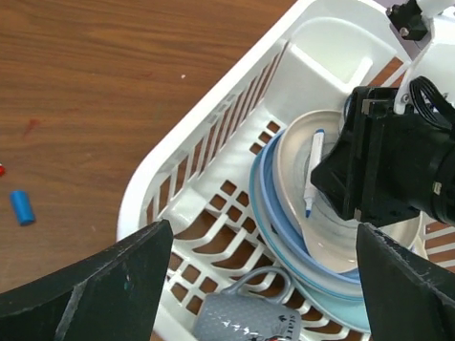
Which way should I slide the picture under the crop box to centre the basket near [333, 44], left or right?
left
To swap the grey mug and the blue cap near [19, 197], which way should someone at the camera slide the blue cap near [19, 197], right or left?
right
If the robot finishes with the blue cap near [19, 197] and moves on to the grey mug, is its sideways motion in the image to the left or right?
right
In top-left-origin pixel coordinates, is the y of the grey mug minus the y of the blue cap near [19, 197] positive or negative?
positive
